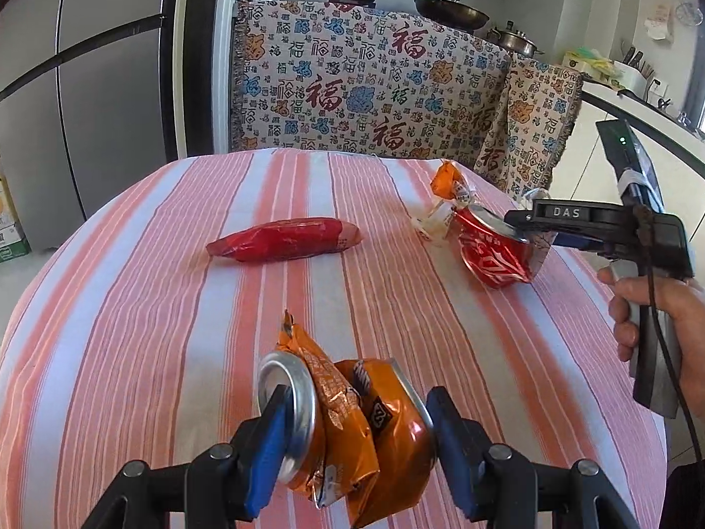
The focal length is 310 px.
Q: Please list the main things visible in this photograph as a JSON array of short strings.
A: ["striped tablecloth", "crushed orange can", "red packet", "crushed red can", "patterned cloth", "hand-held gripper", "human hand", "pan", "pot", "grey cabinet or refrigerator"]
Q: dist the red snack packet at <285, 240> to the patterned blanket at <365, 86>? Tell me briefly.
A: Estimated: 89.5 cm.
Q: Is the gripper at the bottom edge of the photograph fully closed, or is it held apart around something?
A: Held apart around something
Q: width of the red snack packet at <285, 240>? Tell me briefly.
A: About 3.4 cm across.
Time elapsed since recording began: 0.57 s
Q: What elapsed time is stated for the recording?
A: The stated elapsed time is 0.57 s.
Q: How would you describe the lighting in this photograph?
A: Bright and fairly even
